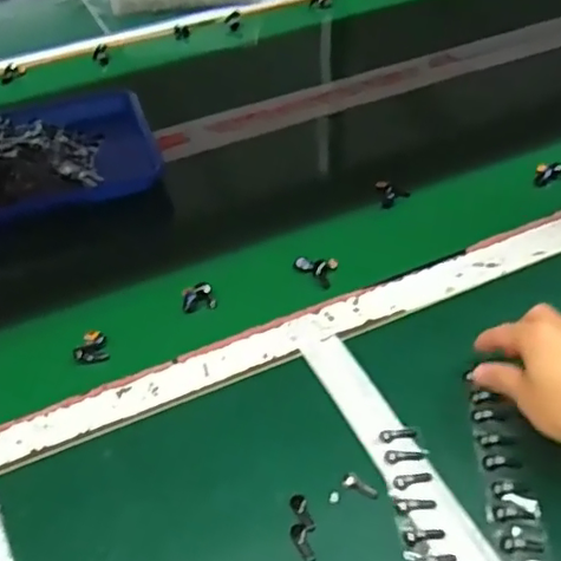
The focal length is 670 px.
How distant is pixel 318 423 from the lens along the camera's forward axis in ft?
1.73

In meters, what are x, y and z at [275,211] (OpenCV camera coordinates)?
(-0.013, -0.179, 1.740)

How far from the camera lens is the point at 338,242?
2.248ft

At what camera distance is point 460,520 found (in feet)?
1.53

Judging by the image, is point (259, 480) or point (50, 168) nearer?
point (259, 480)

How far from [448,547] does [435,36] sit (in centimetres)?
105.9

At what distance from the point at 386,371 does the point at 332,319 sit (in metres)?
0.07

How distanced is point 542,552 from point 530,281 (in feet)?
0.87

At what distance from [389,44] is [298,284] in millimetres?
769

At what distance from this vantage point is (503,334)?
1.658 feet

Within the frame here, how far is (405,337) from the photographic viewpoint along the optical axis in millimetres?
593

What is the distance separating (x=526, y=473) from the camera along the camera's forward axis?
0.49 meters

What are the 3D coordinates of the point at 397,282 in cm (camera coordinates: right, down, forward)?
(11.1, 0.2, 64.2)

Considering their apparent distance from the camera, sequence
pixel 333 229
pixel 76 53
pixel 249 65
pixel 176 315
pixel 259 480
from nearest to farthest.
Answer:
pixel 259 480 < pixel 176 315 < pixel 333 229 < pixel 76 53 < pixel 249 65

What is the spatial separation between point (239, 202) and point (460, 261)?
1.08 meters

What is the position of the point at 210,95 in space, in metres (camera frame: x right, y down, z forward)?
(-0.142, -0.378, 1.342)

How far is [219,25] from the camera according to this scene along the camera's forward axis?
3.664ft

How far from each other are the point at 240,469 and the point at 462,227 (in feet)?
1.22

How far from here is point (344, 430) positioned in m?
0.52

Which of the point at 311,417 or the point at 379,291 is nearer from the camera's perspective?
the point at 311,417

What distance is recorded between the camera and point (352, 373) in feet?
1.85

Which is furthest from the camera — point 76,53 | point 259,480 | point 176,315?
point 76,53

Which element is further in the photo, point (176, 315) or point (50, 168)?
point (50, 168)
